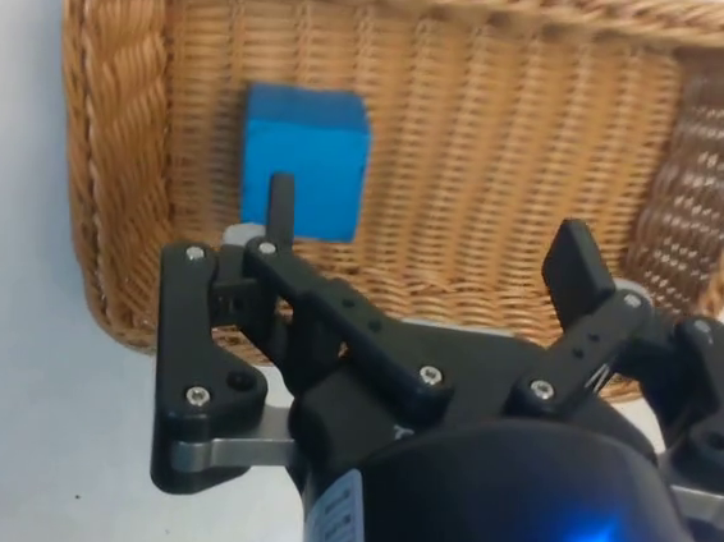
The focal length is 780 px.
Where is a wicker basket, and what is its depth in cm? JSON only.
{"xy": [523, 114], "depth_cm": 35.9}
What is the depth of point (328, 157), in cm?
31.0
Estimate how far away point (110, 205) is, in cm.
33.5
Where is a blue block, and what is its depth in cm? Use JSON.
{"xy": [310, 134], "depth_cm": 30.5}
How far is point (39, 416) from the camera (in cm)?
47.7
